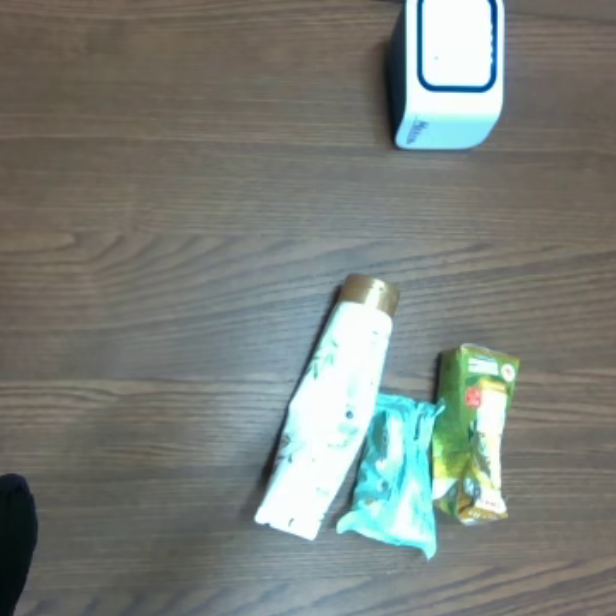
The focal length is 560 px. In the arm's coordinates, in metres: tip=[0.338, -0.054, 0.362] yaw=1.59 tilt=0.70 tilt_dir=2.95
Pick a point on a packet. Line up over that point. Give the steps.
Packet: pixel (477, 376)
Where the gripper would land: (236, 451)
Error right in the picture ≈ 0.186 m
Error up in the picture ≈ 0.059 m
Picture right, in the arm's axes = (cos(yaw), sin(yaw)) = (cos(1.59), sin(1.59)) = (-0.019, 1.000)
Picture up, in the arm's axes = (-sin(yaw), cos(yaw)) = (-1.000, -0.019)
Move = error right * picture right + error up * picture up = 0.186 * (-0.019, 1.000) + 0.059 * (-1.000, -0.019) = (-0.063, 0.185) m
Goal = tip + move = (0.338, -0.054) + (-0.063, 0.185) = (0.275, 0.131) m
Length of the move = sqrt((-0.063)^2 + 0.185^2) = 0.195 m
Lined up before moving (within 0.02 m)? 0.195 >= 0.02, so no
